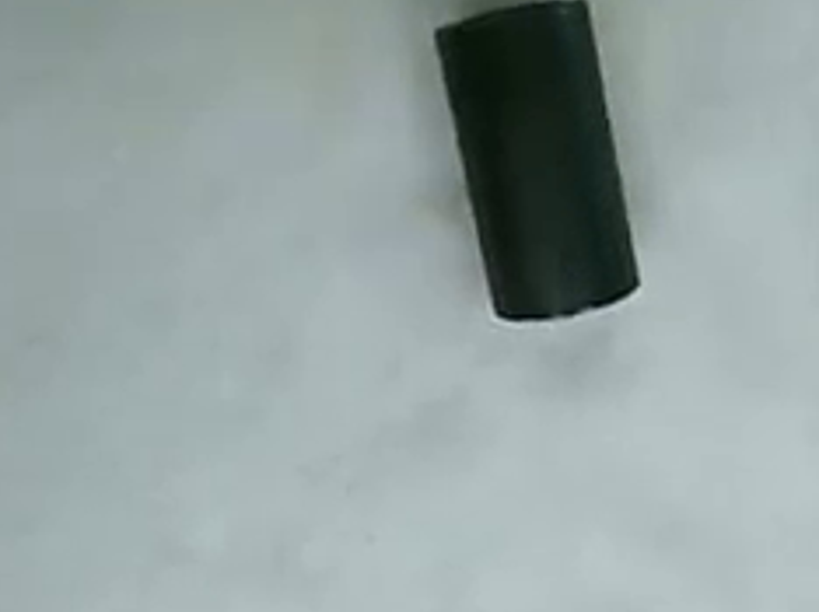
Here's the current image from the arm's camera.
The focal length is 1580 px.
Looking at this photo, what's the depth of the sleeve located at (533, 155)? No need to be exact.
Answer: 17cm
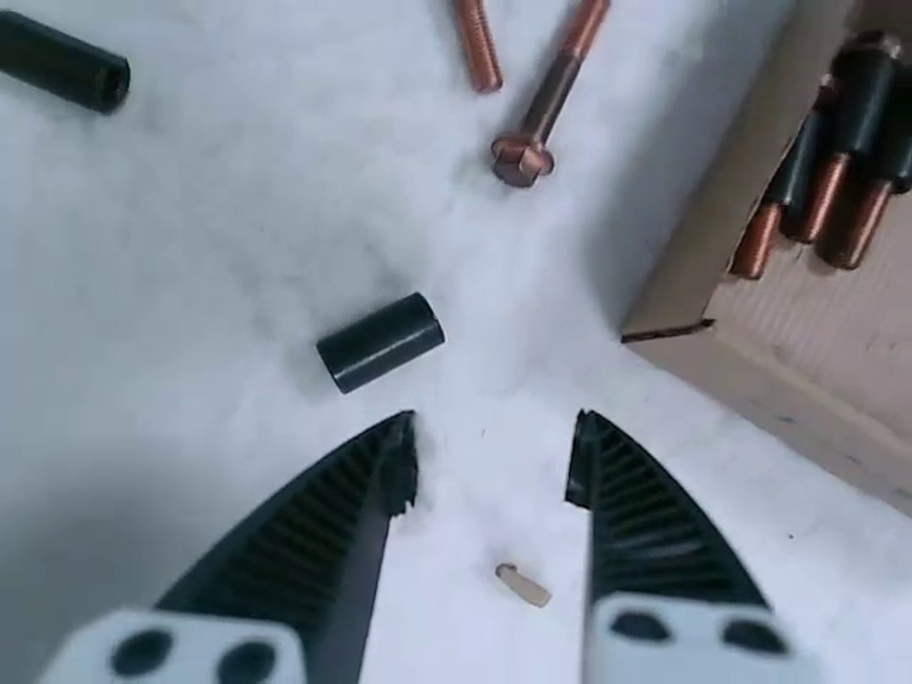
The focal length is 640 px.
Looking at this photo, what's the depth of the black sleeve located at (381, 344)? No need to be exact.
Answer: 18cm
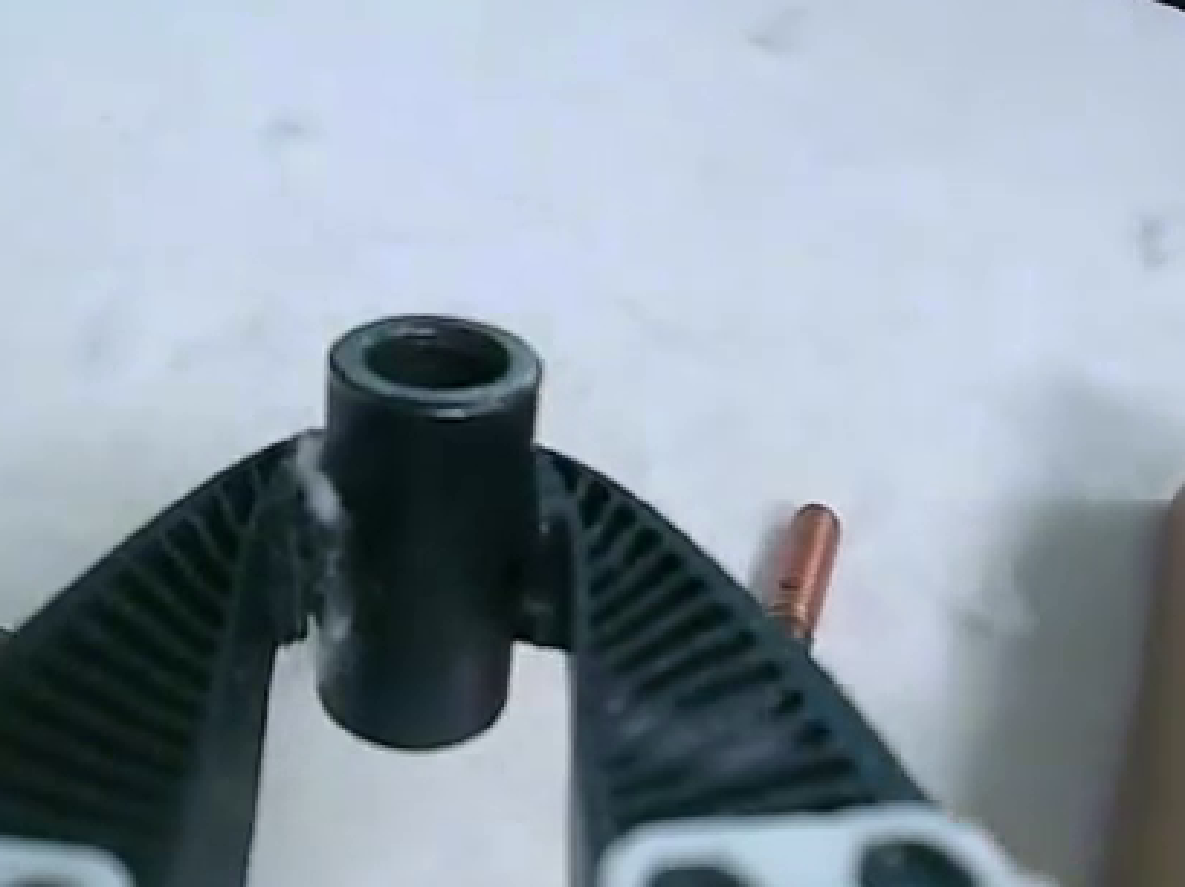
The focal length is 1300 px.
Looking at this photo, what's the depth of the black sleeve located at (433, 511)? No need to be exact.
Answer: 11cm
